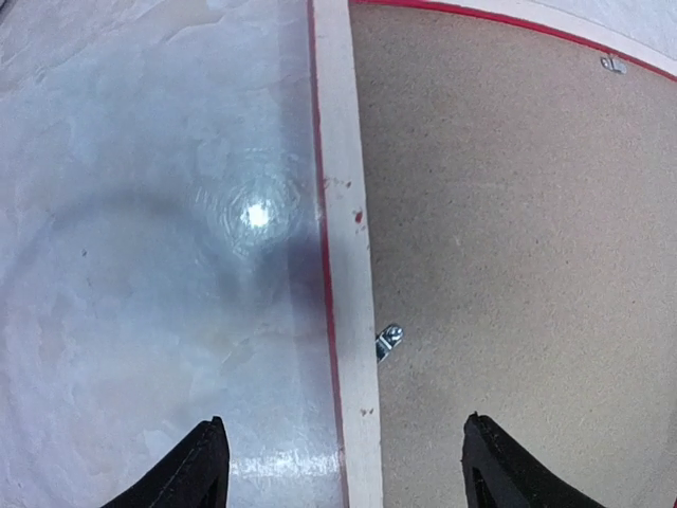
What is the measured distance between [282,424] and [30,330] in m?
0.13

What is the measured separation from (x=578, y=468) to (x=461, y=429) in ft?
0.33

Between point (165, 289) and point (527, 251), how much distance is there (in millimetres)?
161

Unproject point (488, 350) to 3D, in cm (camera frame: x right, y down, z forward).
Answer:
(6.7, 4.3, 15.6)

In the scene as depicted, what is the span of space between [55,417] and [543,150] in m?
0.27

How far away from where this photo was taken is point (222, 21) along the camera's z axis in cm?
14.5

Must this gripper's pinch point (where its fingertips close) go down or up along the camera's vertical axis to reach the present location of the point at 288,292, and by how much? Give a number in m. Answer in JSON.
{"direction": "up", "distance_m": 0.035}

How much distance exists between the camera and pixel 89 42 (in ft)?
0.44

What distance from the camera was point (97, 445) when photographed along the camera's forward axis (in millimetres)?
138

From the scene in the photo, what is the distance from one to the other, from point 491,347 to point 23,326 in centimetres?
22.1

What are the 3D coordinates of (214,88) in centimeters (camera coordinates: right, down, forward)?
(-5.4, -7.2, 14.6)

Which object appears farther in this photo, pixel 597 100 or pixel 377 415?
pixel 597 100

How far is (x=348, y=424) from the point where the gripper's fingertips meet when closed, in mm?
47

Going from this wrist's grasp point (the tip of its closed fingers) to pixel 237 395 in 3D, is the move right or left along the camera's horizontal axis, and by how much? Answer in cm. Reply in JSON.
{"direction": "left", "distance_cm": 4.5}

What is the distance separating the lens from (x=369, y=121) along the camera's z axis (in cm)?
14.7

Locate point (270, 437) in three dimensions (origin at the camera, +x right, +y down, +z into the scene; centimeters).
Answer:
(-3.1, 8.2, 15.2)

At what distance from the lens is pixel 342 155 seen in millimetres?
136

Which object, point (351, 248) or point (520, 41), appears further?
point (520, 41)

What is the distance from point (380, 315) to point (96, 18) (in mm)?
201

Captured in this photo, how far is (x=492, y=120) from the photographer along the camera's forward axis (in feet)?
0.51

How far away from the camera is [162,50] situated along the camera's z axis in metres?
0.14

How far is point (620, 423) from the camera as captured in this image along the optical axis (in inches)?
6.82

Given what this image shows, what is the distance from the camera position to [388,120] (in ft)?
0.49

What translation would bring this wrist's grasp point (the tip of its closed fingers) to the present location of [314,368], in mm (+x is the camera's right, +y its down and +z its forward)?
(-12, -2, 60)
